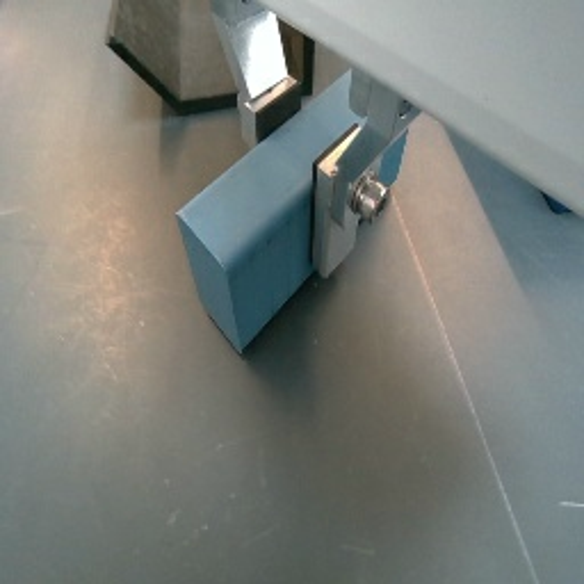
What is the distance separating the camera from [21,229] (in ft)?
0.55

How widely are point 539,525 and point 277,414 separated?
0.09m

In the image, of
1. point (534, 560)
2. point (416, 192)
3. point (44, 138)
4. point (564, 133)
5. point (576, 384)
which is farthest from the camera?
point (44, 138)

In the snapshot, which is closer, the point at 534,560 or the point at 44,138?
the point at 534,560

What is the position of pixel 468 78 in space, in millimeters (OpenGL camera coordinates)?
(32, 28, -61)

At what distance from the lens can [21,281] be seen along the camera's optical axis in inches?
6.04

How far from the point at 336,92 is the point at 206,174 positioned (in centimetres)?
7.1

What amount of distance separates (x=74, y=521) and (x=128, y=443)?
0.074 feet

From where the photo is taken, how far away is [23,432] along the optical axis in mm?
124

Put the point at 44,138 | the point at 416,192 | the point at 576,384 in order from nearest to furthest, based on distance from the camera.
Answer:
the point at 576,384, the point at 416,192, the point at 44,138

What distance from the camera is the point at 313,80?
0.712 ft

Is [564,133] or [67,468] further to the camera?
[67,468]

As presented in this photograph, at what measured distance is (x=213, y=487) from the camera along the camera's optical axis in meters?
0.12

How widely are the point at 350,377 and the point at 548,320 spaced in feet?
0.27

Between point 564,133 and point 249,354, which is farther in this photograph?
point 249,354

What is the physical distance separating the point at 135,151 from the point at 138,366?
9.8cm

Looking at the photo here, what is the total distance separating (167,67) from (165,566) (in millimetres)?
187

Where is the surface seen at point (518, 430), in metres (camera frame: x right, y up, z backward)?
(0.081, -0.036, -0.122)

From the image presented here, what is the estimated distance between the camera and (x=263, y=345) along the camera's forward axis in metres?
0.14

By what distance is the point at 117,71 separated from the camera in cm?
22.5

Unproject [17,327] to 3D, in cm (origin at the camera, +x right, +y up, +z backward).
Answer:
(-10.9, -1.1, -14.3)

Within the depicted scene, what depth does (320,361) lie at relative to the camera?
0.14 meters

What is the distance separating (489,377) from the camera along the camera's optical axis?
13.1cm
